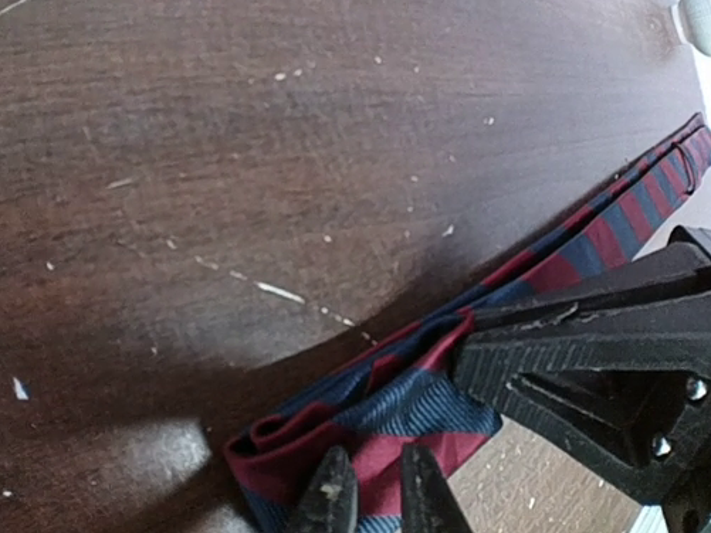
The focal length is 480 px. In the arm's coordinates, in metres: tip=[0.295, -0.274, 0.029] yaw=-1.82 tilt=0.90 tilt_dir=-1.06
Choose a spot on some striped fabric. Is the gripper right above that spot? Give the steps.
Striped fabric: pixel (390, 399)
Going straight down, the gripper lands at: (378, 464)
Error right in the image ≈ 0.010 m
Error up in the image ≈ 0.012 m
Image right, in the arm's axes = (cos(yaw), sin(yaw)) = (cos(-1.82), sin(-1.82)) = (-0.247, -0.969)
Image up, in the arm's axes = (-sin(yaw), cos(yaw)) = (0.969, -0.247)
Move = error right · image right + error up · image up = 0.010 · (-0.247, -0.969) + 0.012 · (0.969, -0.247) = (0.009, -0.013) m
Goal = tip + move = (0.295, -0.274) + (0.009, -0.013) = (0.304, -0.287) m
Length of the move = √(0.009² + (-0.013)²) = 0.016 m
Lined up (within 0.02 m)? 0.016 < 0.02, so yes
